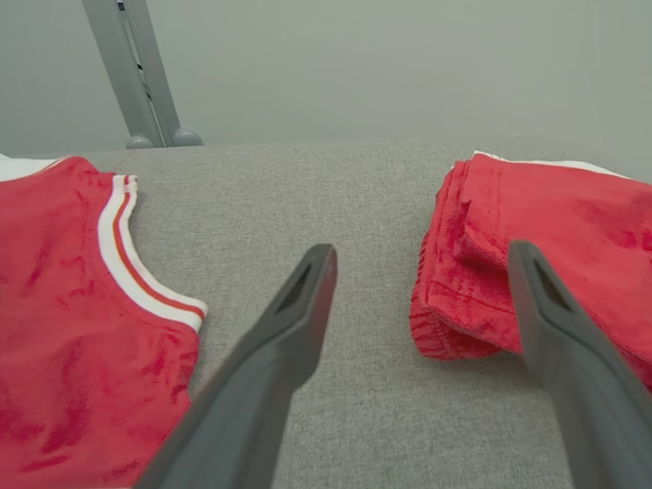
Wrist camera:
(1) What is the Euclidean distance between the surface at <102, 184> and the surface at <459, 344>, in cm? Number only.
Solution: 25.5
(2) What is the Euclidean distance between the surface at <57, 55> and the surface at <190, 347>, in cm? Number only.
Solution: 60.4
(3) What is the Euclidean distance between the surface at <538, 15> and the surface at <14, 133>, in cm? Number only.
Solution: 79.5
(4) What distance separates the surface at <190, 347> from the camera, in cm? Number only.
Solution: 19.7
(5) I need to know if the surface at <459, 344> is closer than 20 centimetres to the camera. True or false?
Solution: true
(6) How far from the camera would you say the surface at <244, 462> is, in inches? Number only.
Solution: 2.6
